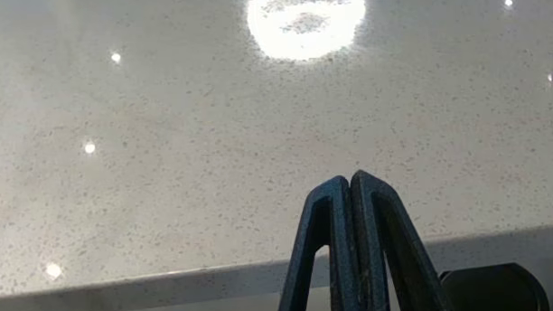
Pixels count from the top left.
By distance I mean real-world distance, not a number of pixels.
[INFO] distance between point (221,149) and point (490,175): 8.3 inches
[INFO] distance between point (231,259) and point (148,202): 3.7 inches
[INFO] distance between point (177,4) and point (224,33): 3.6 inches
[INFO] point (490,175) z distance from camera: 16.5 inches
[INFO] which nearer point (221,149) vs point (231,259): point (231,259)
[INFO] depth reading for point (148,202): 17.5 inches
